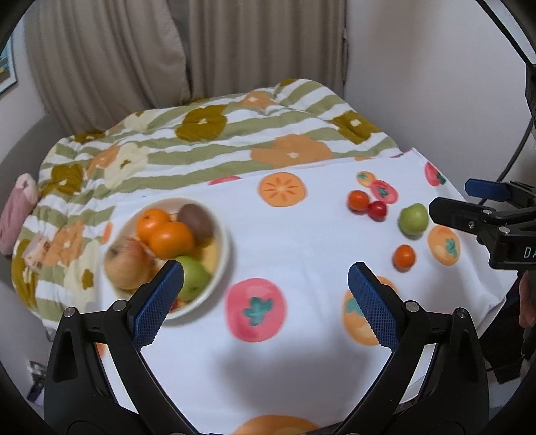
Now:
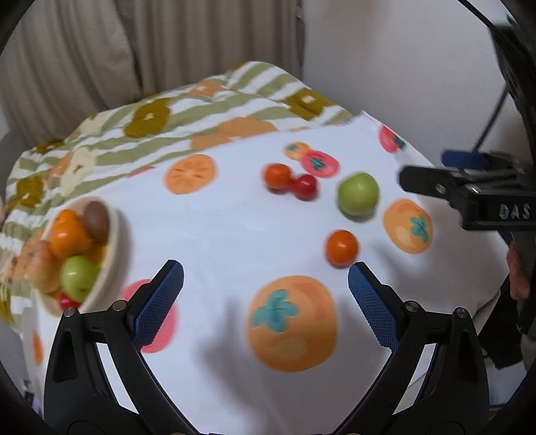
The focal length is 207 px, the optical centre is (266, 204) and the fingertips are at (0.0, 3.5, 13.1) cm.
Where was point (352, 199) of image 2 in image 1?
[412, 223]
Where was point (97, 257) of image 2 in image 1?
[198, 257]
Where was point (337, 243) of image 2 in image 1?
[403, 254]
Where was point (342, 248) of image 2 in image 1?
[406, 258]
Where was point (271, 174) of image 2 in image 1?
[355, 198]
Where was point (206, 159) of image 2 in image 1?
[293, 177]
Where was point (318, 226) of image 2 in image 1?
[386, 241]
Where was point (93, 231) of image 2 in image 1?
[198, 234]
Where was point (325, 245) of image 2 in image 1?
[394, 255]
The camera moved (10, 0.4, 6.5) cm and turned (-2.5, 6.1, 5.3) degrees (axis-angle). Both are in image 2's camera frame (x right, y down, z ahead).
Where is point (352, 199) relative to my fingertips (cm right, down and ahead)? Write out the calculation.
In image 1: (412, 223)
Lens distortion: too large to triangulate
Depth by eye: about 21.6 cm
Right of the camera: about 9.6 cm
Down from the camera: about -0.5 cm
From the fingertips = (right, down, depth) - fingertips = (9.6, -0.5, 21.6) - (0.0, 3.5, 13.1) = (9.6, -4.0, 8.5) cm
Between the fingers? no
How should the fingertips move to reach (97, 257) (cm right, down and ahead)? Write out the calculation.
In image 1: (198, 257)
Lens distortion: too large to triangulate
Depth by eye: about 19.6 cm
Right of the camera: about -22.2 cm
Down from the camera: about 6.9 cm
From the fingertips = (right, down, depth) - fingertips = (-22.2, 6.9, 19.6) - (0.0, 3.5, 13.1) = (-22.2, 3.4, 6.5) cm
Between the fingers? no
